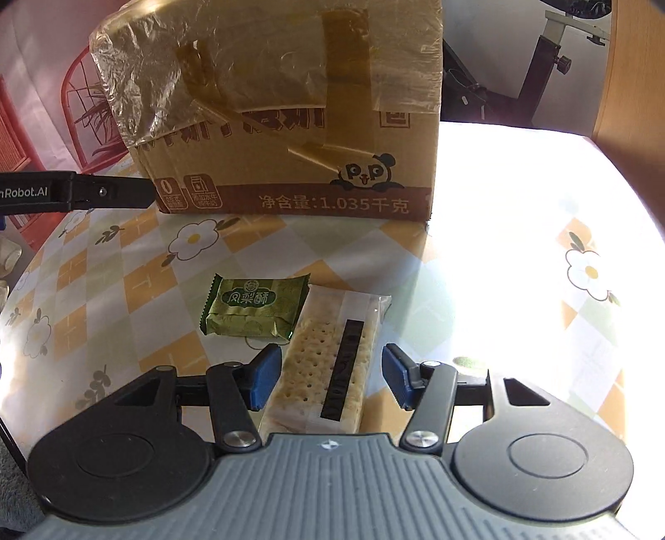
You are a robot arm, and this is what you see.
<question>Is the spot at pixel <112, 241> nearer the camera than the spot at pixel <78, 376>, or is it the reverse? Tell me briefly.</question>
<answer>That's the spot at pixel <78, 376>.</answer>
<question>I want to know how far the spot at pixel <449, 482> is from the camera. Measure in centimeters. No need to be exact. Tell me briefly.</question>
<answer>4 centimetres or so.</answer>
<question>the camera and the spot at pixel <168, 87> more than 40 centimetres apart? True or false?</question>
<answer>False</answer>
